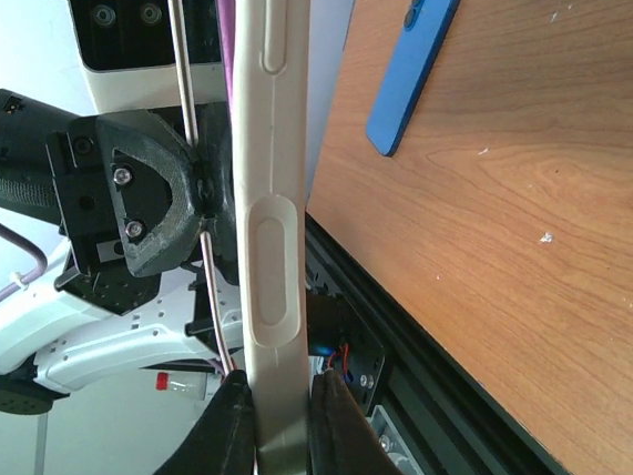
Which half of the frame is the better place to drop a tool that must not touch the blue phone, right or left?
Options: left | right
left
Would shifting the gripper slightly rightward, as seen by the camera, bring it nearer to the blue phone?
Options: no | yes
yes
